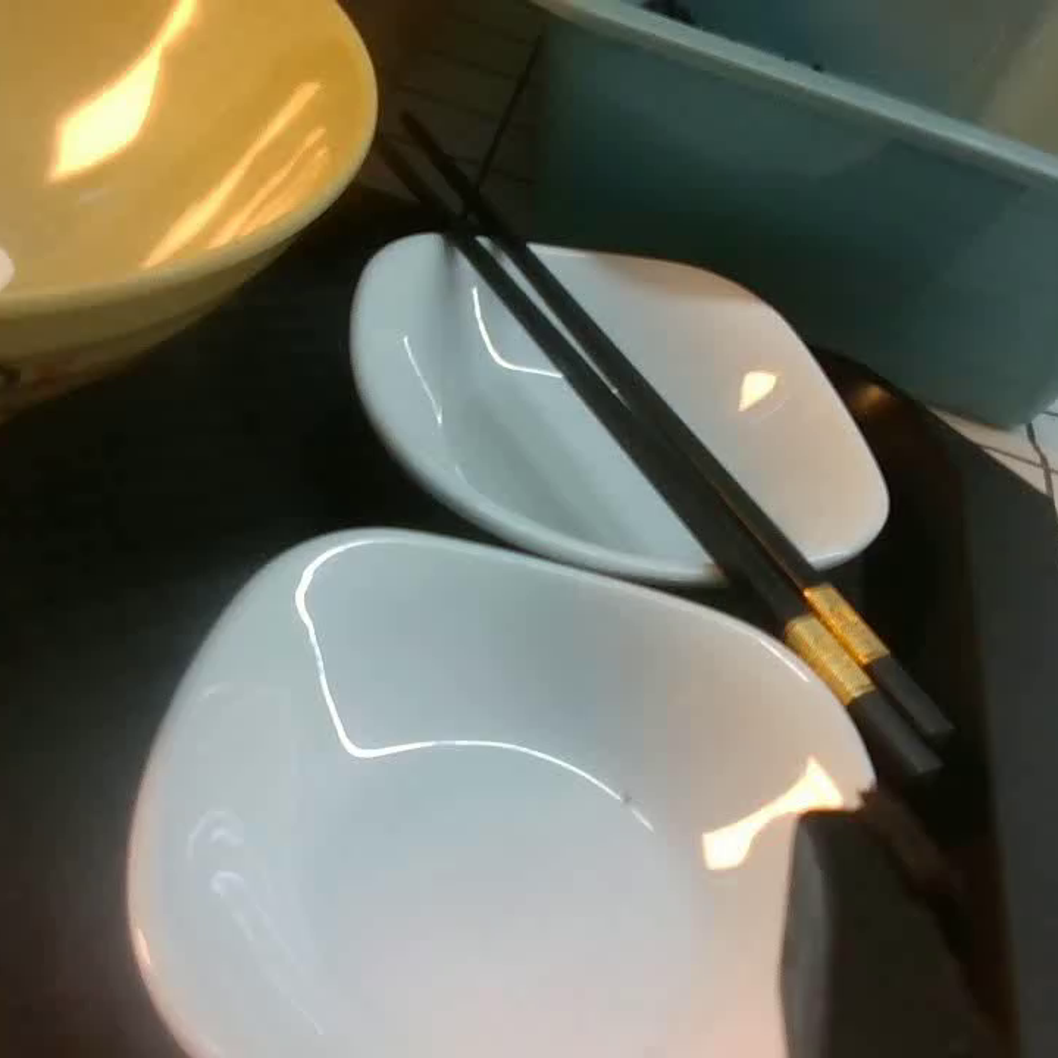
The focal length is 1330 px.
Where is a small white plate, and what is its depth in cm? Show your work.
Pixel: (488, 761)
Endpoints: (140, 794), (857, 794)
Size in pixels = 857 - 140 = 717 px
Physical size ≈ 13.1 cm
Distance from the camera = focal length * physical size / size in pixels = 1330 * 13.1 / 717 = 24.3 cm
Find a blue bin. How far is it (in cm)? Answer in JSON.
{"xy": [972, 171], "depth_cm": 33.3}
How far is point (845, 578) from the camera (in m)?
0.339
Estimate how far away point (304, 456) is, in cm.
32.2
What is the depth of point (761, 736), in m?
0.262
